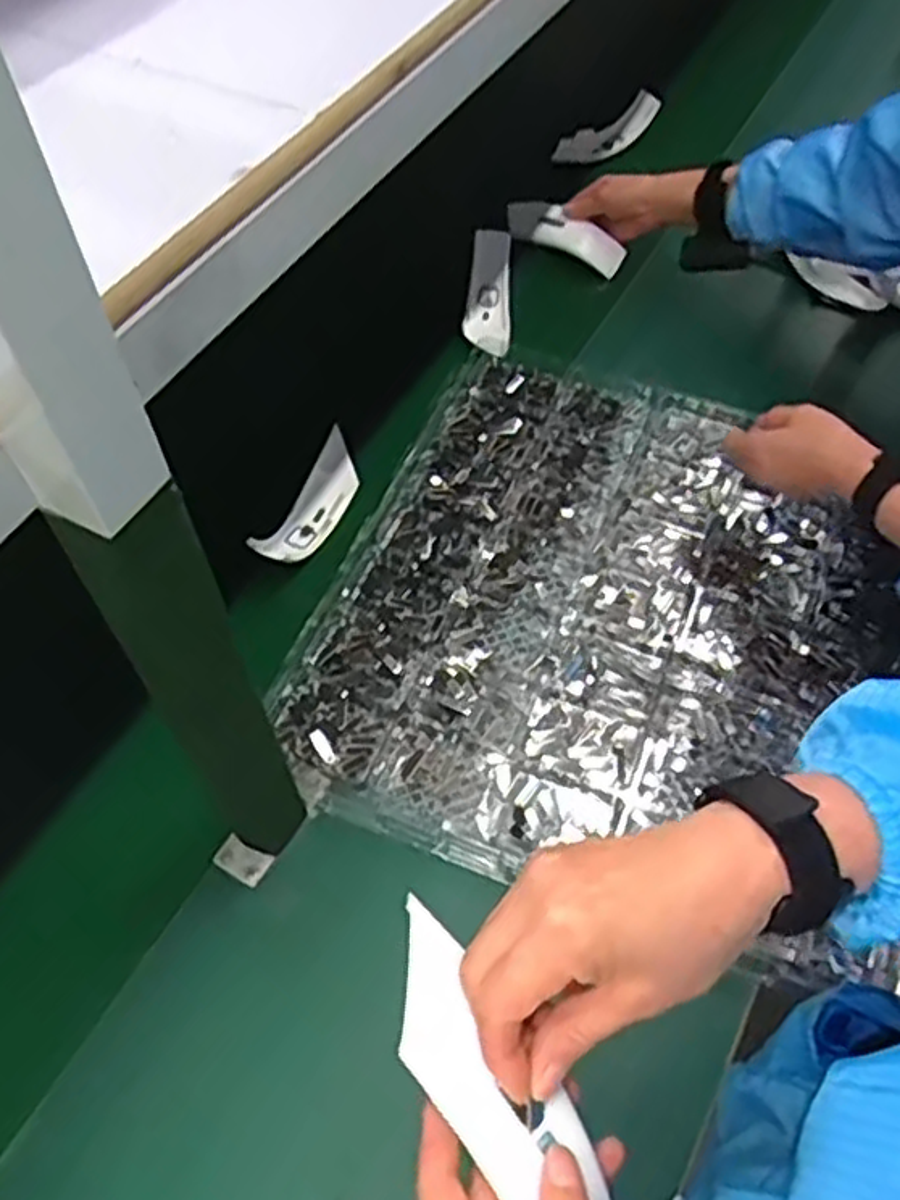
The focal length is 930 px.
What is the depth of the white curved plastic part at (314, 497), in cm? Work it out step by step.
Opposite edges: (343, 437), (255, 553)
True size ≈ 14.0 cm
Apparent size = √((343 - 255)² + (553 - 437)²) = 146 px
Depth = focal length · true size / apparent size = 930 · 14.0 / 146 = 89.2 cm
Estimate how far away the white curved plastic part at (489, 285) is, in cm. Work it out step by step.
Opposite edges: (487, 229), (487, 354)
True size ≈ 14.2 cm
Apparent size = 354 - 229 = 125 px
Depth = focal length · true size / apparent size = 930 · 14.2 / 125 = 105.6 cm
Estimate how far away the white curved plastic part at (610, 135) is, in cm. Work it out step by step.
Opposite edges: (554, 163), (660, 100)
True size ≈ 16.8 cm
Apparent size = √((660 - 554)² + (163 - 100)²) = 123 px
Depth = focal length · true size / apparent size = 930 · 16.8 / 123 = 127.0 cm
